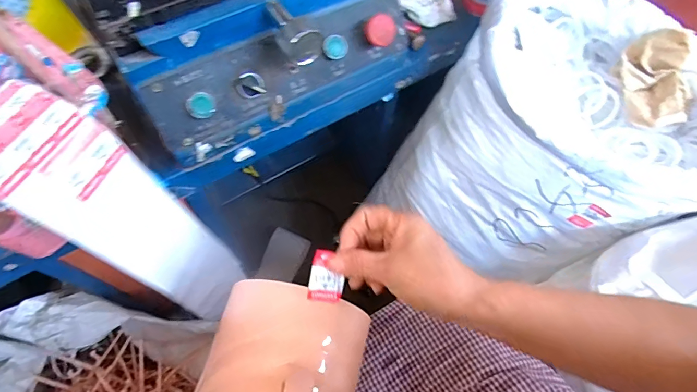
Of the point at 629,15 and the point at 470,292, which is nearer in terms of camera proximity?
the point at 470,292

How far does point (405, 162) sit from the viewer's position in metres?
0.651

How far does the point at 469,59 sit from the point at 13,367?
74.3 centimetres

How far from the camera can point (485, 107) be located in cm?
48.5

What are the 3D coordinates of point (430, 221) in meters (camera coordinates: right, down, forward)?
(0.135, 0.042, 0.644)

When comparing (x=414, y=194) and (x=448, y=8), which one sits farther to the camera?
(x=414, y=194)

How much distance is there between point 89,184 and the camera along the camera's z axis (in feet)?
1.089

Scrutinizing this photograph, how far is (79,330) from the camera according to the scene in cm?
55.1

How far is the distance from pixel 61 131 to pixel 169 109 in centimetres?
10.9

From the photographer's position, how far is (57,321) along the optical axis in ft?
1.749

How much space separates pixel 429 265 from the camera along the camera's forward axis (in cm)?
29.6

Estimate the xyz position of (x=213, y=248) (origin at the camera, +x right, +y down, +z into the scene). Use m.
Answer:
(-0.169, 0.066, 0.491)

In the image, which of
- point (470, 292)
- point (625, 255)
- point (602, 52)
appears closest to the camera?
point (470, 292)

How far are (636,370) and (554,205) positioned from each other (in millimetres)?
245

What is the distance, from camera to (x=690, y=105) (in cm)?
48.3

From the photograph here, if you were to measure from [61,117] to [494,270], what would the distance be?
593 millimetres

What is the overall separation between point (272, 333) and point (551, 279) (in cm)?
45.1

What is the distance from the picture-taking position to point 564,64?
1.797 feet

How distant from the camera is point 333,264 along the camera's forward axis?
32.3 cm

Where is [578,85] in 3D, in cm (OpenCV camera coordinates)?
(31.6, -15.2, 53.7)

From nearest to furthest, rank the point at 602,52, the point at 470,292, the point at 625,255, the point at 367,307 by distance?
the point at 470,292 → the point at 367,307 → the point at 625,255 → the point at 602,52

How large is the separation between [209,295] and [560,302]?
1.340ft
